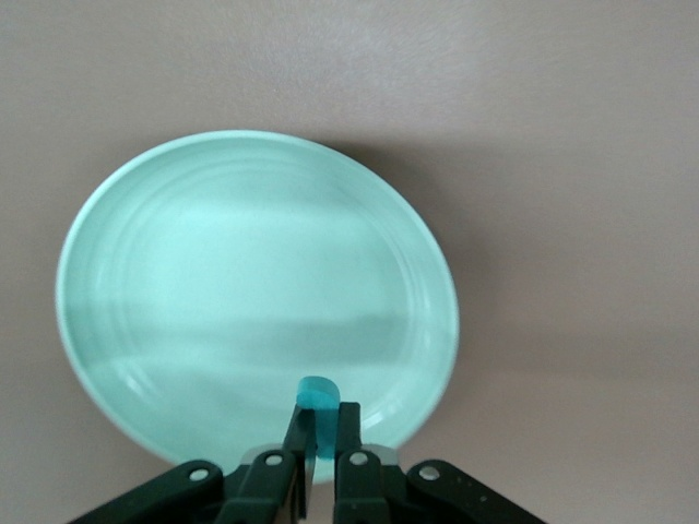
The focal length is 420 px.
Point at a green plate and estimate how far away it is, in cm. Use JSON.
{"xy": [218, 285], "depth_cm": 22.5}
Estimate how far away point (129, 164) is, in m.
0.184
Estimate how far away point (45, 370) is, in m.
0.250
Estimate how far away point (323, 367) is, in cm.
24.1
